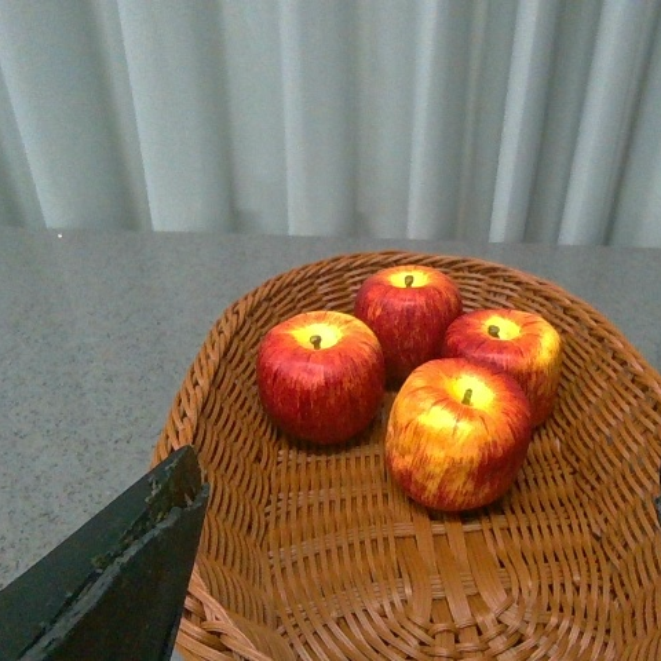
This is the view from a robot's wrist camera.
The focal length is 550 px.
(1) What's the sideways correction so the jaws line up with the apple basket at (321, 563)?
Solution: Just about 3cm to the left.
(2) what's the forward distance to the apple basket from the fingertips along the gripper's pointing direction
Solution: 8cm along the approach axis.
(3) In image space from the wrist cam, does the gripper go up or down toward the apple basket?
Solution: In the picture, down.
